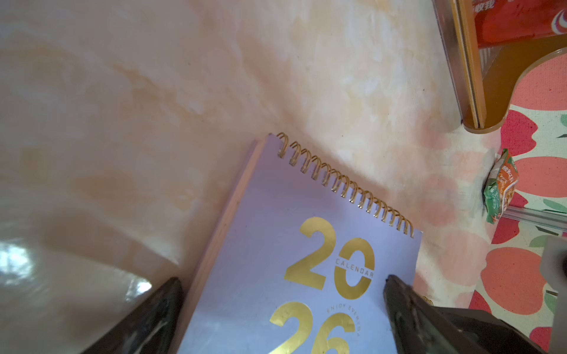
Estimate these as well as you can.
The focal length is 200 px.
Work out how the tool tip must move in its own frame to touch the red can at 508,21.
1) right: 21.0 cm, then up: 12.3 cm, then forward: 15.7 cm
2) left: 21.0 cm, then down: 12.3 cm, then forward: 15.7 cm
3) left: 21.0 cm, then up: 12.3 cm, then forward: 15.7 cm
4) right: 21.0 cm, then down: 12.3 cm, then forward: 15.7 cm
1
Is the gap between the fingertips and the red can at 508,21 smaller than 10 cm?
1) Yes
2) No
2
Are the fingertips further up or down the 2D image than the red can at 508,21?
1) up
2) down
2
